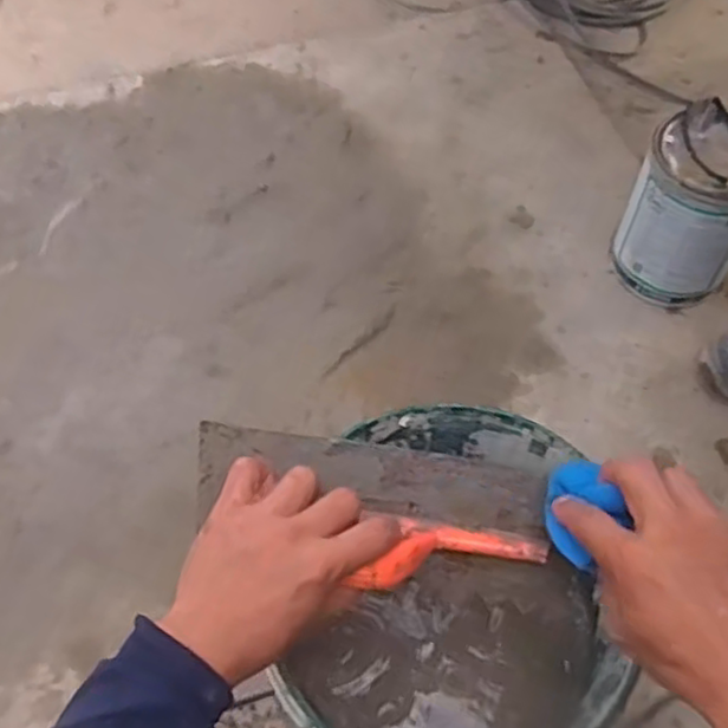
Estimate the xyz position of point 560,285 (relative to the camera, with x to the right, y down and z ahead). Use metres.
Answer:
(0.282, -0.108, 1.156)

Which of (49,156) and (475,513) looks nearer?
(475,513)

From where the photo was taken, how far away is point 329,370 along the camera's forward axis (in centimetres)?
107.9

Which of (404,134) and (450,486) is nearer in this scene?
(450,486)

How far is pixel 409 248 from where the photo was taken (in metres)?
1.21

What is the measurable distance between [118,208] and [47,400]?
0.34 meters

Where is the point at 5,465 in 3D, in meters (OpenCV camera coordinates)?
(-0.430, 0.126, 0.995)

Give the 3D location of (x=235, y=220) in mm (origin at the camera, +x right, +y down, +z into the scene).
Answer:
(-185, -205, 1233)

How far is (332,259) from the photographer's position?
1.20m

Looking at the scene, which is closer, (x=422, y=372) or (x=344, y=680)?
(x=344, y=680)

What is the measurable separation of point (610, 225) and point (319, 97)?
518mm

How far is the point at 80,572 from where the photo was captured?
0.94m

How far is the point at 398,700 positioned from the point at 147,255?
0.76 m

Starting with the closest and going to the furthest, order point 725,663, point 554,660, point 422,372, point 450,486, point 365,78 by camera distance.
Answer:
point 725,663, point 450,486, point 554,660, point 422,372, point 365,78

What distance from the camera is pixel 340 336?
43.79 inches

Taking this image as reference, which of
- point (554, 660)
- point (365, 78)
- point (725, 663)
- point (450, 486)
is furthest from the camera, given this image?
point (365, 78)

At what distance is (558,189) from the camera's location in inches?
49.62

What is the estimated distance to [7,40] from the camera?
1512 millimetres

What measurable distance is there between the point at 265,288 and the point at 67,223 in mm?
314

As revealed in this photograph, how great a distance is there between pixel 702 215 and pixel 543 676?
0.61m

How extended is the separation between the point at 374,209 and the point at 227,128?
277 millimetres

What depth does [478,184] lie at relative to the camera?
126.8 cm

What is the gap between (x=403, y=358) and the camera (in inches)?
42.96
